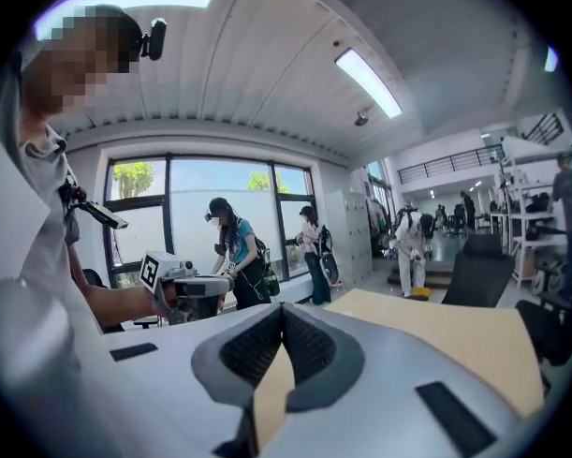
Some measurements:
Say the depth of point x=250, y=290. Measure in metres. ~1.281 metres.
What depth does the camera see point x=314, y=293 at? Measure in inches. ~87.9 inches.
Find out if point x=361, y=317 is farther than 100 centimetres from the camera No.
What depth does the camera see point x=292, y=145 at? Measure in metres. ~2.426 metres.
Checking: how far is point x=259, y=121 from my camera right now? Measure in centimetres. ~189.5 centimetres.
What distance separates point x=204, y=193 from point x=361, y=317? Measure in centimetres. ~239.0 centimetres.
